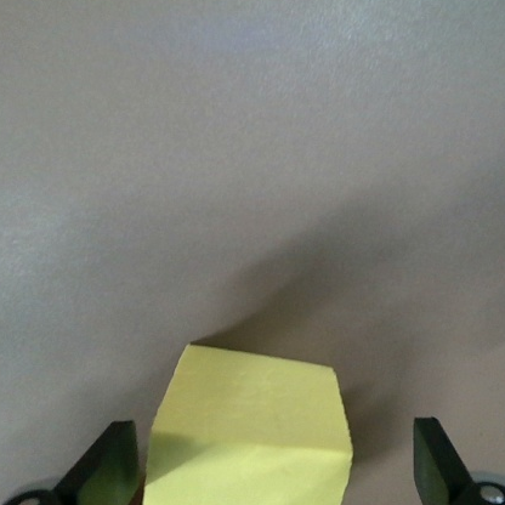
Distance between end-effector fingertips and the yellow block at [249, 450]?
about 1.0 inches
